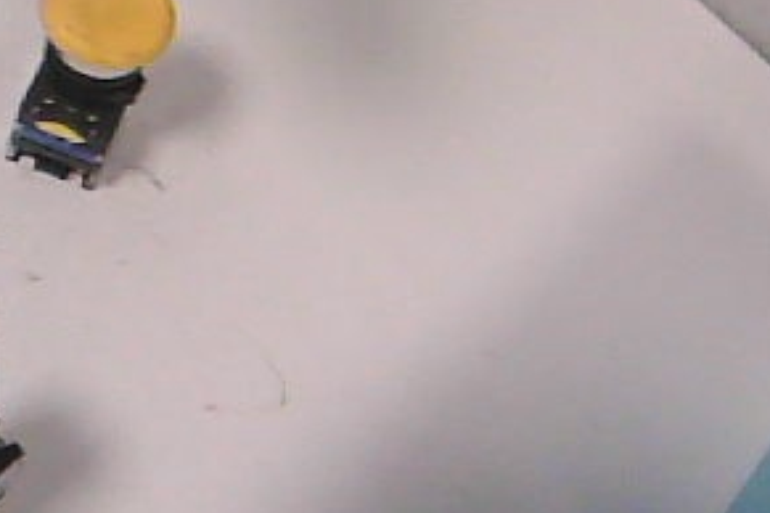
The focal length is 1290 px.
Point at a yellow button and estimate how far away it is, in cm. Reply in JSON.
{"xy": [109, 14], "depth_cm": 36.1}
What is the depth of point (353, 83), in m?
0.479
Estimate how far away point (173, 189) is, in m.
0.429
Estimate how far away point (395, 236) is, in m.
0.450
